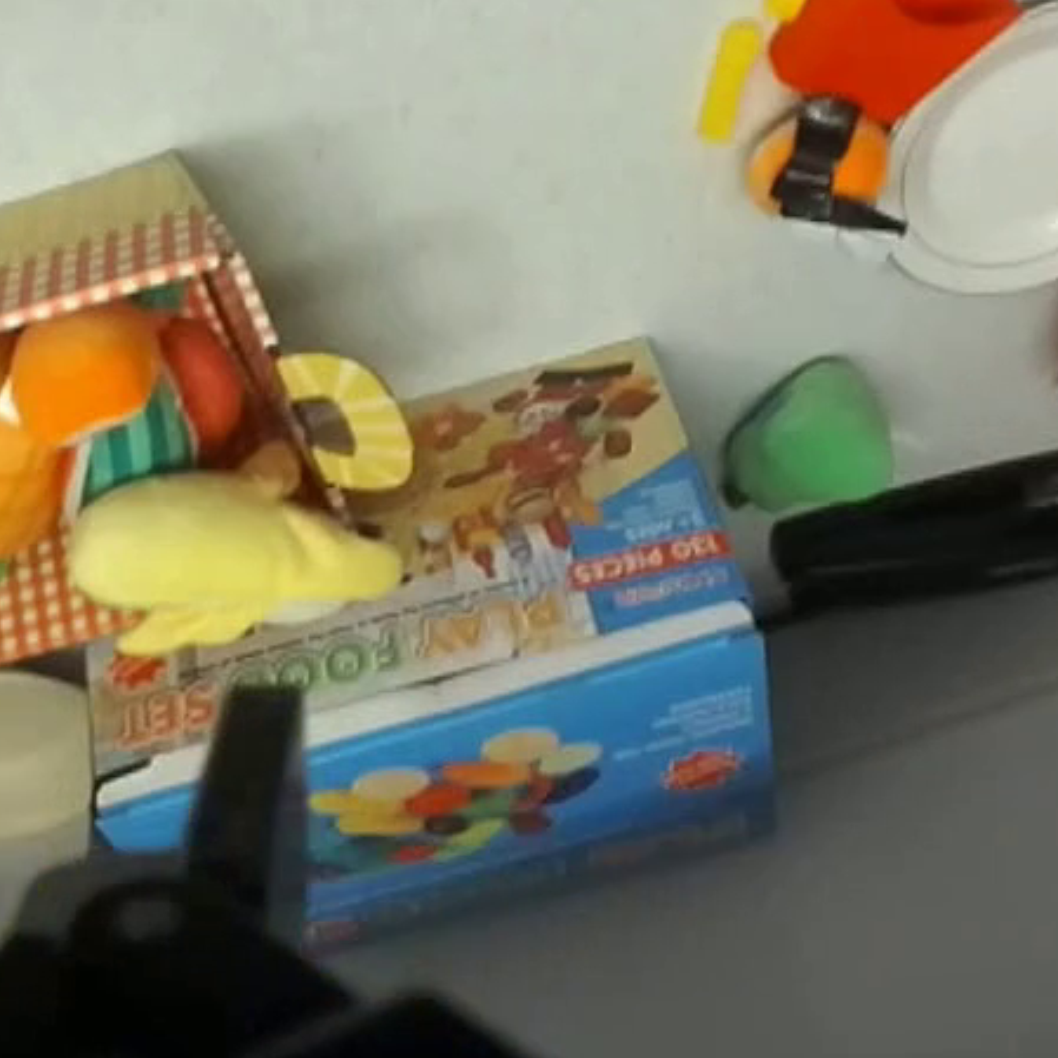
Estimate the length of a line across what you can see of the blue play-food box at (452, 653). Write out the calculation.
Physical size ≈ 27.5 cm
Edges: (101, 746), (742, 577)
Size in pixels = √((742 − 101)² + (746 − 577)²) = 663 px
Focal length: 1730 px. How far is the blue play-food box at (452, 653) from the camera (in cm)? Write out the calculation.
Distance = focal length × physical size / size in pixels = 1730 × 27.5 / 663 = 71.8 cm
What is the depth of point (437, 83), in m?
0.671
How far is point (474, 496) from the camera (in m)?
0.765
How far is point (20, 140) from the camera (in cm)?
65.9
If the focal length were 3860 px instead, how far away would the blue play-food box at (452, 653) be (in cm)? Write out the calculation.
Distance = focal length × physical size / size in pixels = 3860 × 27.5 / 663 = 160.1 cm
